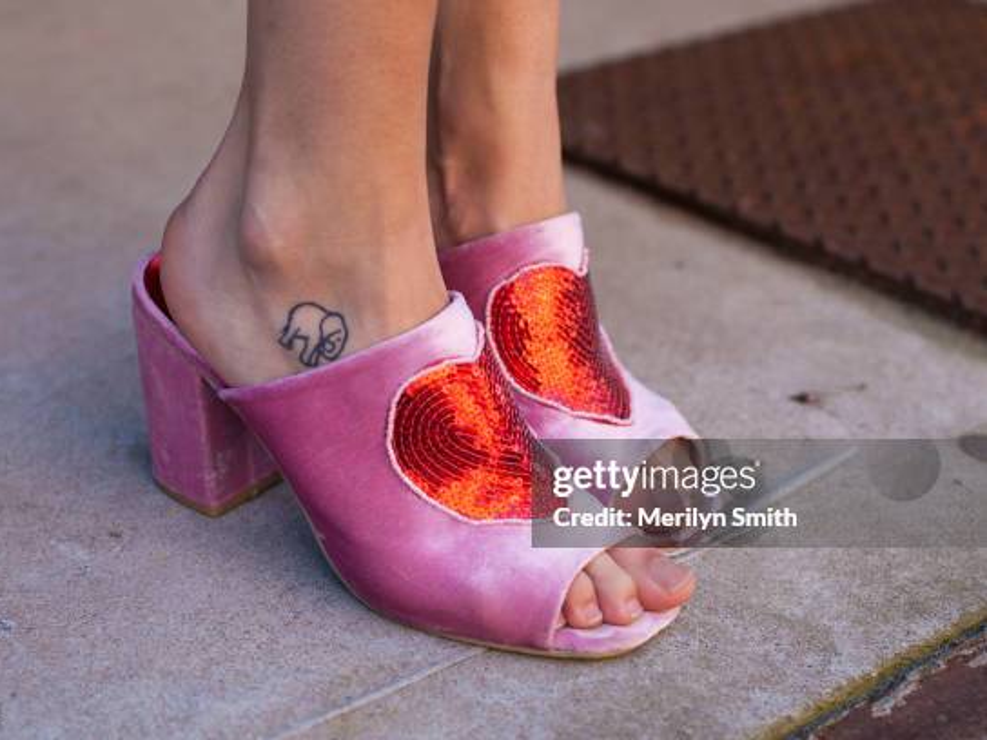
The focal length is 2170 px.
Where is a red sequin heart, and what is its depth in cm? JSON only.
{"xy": [470, 443], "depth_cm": 82.1}
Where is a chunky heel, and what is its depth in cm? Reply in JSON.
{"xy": [191, 418], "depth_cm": 86.9}
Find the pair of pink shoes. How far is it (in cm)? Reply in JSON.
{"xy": [427, 443], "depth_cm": 81.5}
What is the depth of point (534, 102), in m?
0.896
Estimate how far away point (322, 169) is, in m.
0.799
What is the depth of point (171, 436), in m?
0.881
